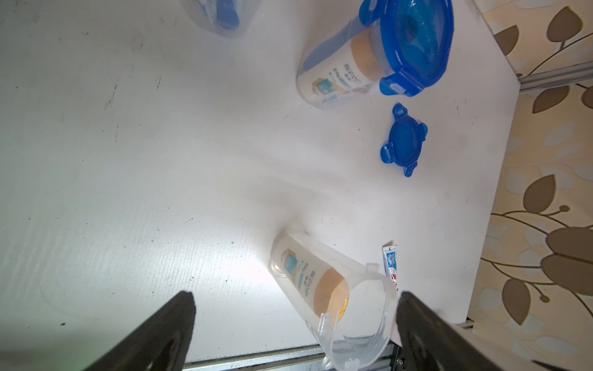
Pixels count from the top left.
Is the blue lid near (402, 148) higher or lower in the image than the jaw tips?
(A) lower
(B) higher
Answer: B
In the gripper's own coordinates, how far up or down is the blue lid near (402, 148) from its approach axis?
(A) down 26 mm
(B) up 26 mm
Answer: A
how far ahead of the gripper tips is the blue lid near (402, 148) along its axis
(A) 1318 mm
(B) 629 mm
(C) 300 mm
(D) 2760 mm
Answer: C
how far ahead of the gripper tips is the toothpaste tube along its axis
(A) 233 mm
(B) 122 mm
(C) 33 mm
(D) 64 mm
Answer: A
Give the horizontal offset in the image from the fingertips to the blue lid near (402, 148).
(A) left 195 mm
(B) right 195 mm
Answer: B
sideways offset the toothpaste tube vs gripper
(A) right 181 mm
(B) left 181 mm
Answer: A
